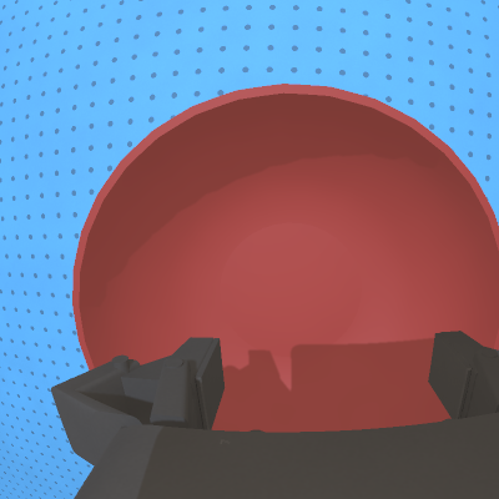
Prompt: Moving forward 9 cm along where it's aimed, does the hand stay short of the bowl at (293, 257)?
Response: No

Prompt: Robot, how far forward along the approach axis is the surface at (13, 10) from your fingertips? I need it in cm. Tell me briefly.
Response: 5.0 cm from the fingertips.

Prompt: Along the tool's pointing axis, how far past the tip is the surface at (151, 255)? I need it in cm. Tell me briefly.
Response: Looks like 3.8 cm.

